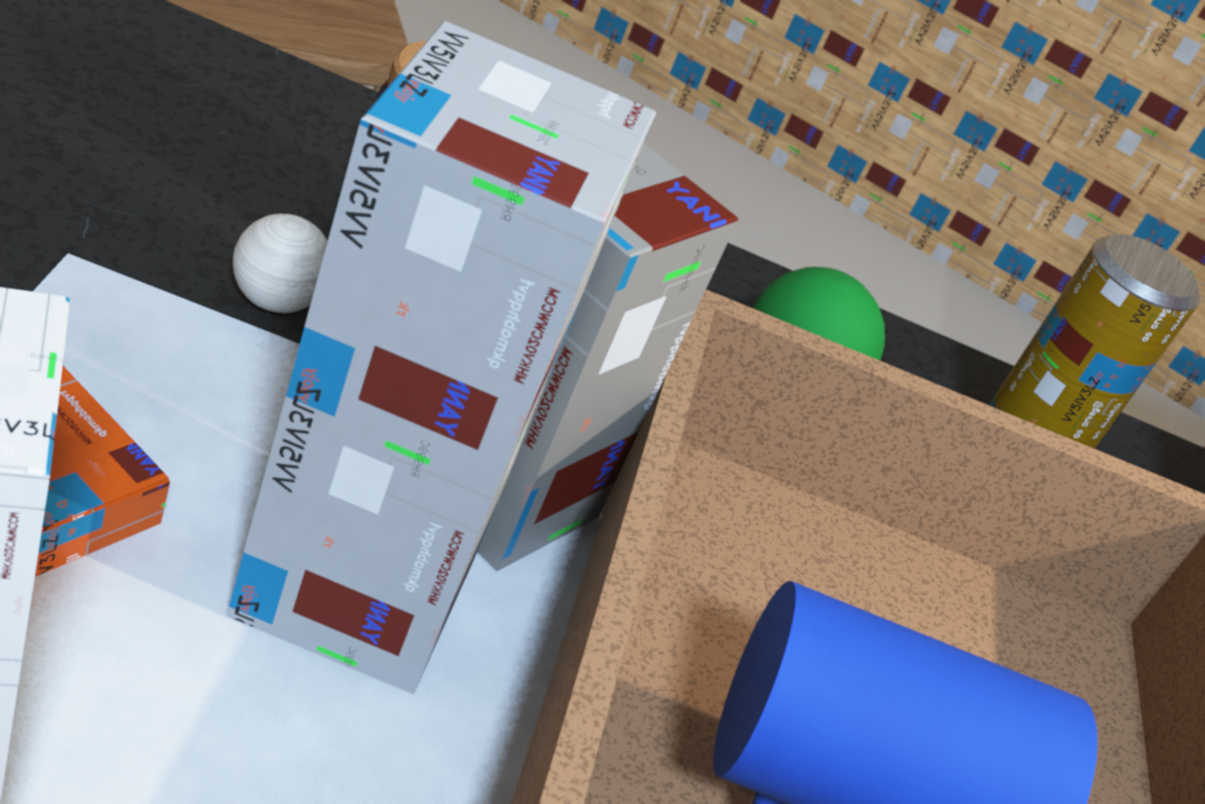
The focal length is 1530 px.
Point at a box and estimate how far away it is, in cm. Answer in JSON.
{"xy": [429, 345], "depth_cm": 45.2}
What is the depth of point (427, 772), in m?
0.518
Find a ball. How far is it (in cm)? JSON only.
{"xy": [280, 262], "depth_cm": 64.4}
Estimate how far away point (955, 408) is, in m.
0.656
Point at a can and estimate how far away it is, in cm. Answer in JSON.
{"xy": [1100, 339], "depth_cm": 68.7}
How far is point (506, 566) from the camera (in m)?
0.602
